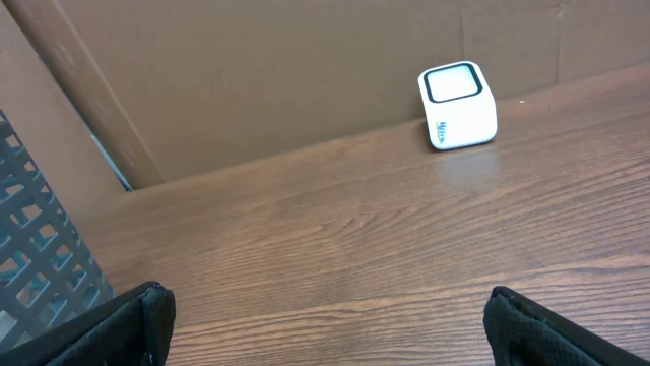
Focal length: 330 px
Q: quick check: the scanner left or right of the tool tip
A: right
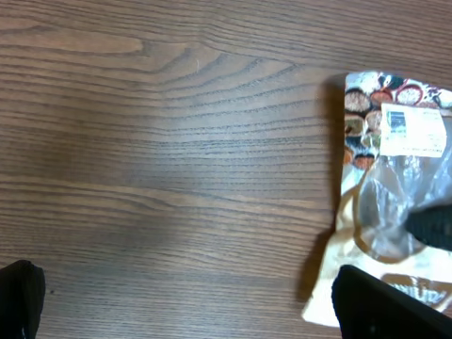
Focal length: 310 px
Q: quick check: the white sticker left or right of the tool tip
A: right
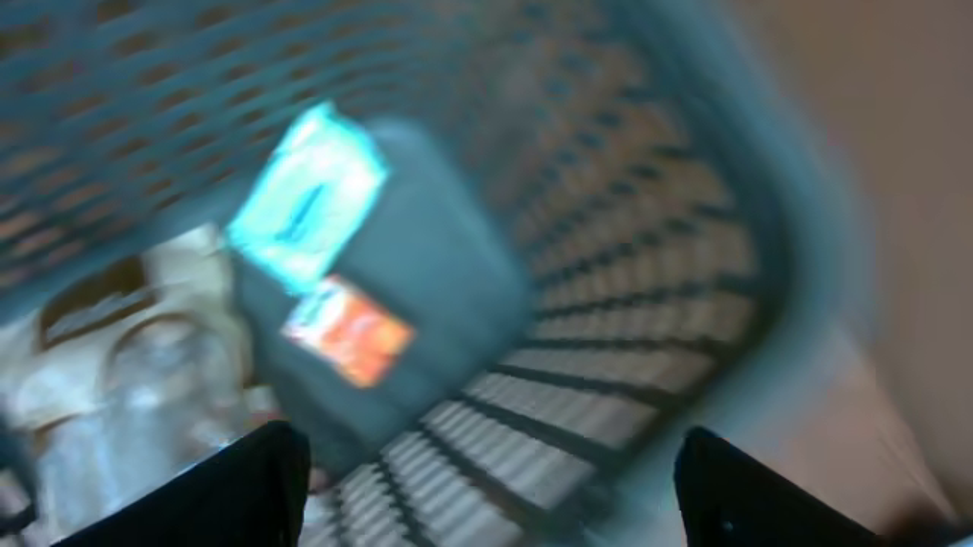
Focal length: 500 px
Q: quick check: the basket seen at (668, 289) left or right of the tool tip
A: right
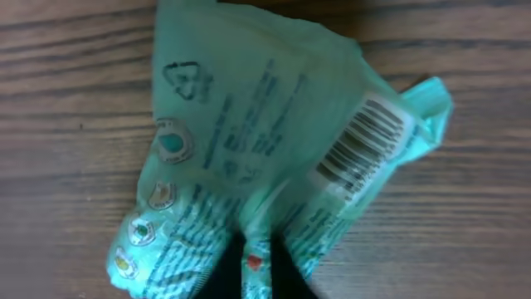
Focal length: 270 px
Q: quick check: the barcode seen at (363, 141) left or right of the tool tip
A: right
